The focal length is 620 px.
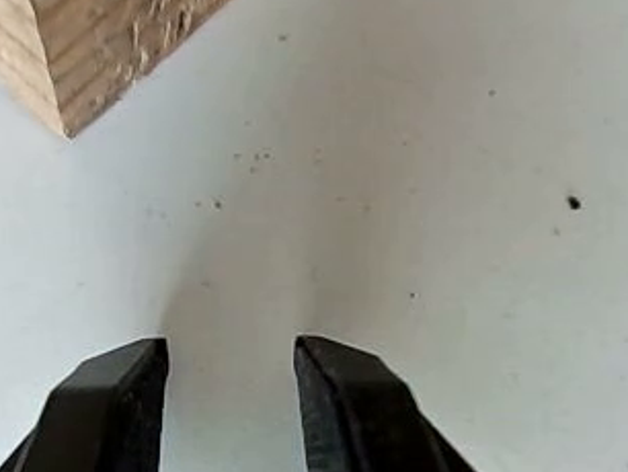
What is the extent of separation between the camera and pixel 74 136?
0.113m

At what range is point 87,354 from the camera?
98 mm

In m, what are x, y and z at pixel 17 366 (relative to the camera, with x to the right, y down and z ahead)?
(-0.049, 0.021, 0.096)

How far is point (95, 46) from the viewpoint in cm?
10.1

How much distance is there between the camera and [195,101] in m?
0.121

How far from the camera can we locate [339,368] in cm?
7.9

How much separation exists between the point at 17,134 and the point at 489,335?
93 millimetres

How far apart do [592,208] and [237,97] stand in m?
0.070

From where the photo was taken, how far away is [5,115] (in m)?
0.112

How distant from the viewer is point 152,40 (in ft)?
0.374

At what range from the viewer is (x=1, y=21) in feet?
0.305

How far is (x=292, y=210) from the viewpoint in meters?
0.116

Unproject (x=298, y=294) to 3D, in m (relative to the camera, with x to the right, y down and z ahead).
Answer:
(-0.003, 0.010, 0.110)

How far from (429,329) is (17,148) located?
0.267 feet

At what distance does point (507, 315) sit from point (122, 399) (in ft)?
0.246

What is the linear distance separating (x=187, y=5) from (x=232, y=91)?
0.017 m

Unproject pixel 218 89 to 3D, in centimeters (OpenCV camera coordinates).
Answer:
(-1.9, -2.8, 12.3)

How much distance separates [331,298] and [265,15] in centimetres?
6.0
